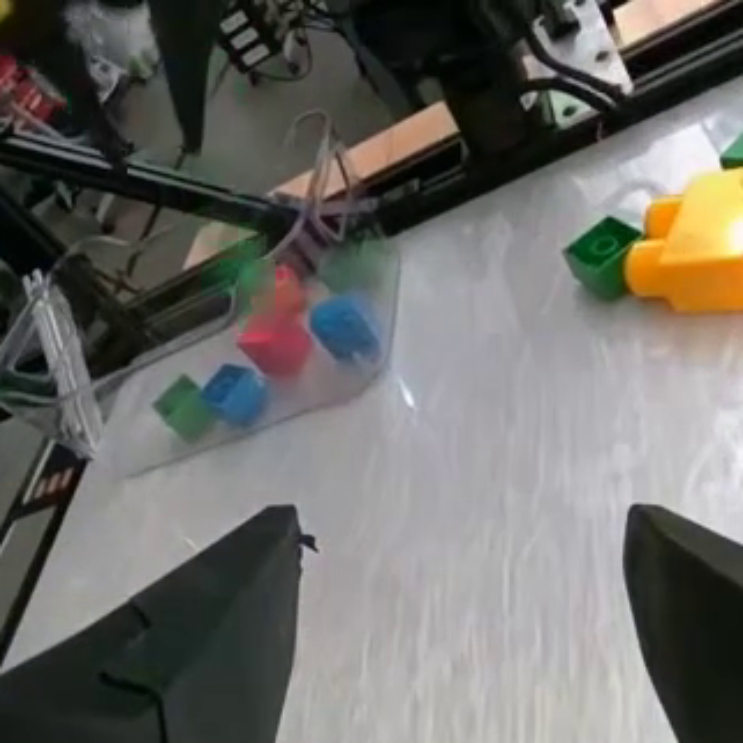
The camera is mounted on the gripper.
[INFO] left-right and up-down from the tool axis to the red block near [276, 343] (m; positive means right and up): [-0.07, -0.06]
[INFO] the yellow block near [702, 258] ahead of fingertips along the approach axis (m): 0.23
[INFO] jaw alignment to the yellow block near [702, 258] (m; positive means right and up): [+0.13, +0.00]
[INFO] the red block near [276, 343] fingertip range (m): 0.34
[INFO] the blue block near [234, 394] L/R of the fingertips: left
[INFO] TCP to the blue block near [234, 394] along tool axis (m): 0.35
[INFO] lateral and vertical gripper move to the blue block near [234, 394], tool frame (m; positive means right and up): [-0.10, -0.10]
